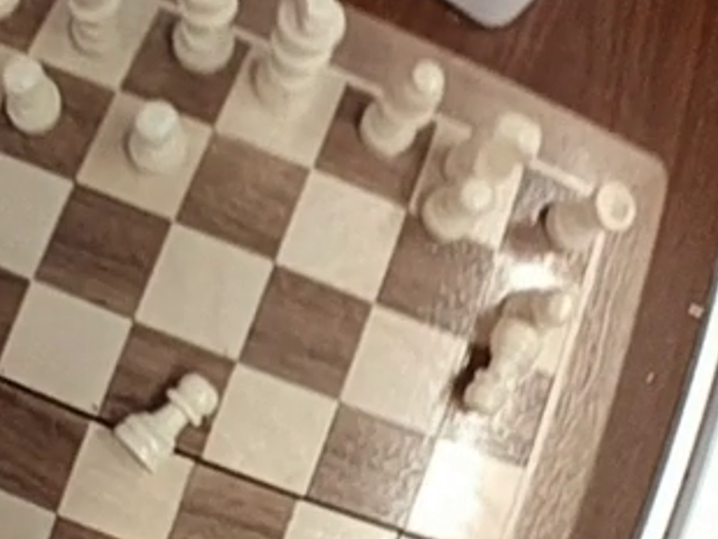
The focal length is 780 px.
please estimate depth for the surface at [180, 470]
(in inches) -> About 8.0 in.
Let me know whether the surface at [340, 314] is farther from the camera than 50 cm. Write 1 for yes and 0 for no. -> 0
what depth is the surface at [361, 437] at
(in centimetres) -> About 21.6 cm.
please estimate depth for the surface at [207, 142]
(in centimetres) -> About 21.9 cm.
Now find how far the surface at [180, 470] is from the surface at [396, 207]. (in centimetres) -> About 9.7 cm.
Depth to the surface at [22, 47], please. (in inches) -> About 8.3 in.
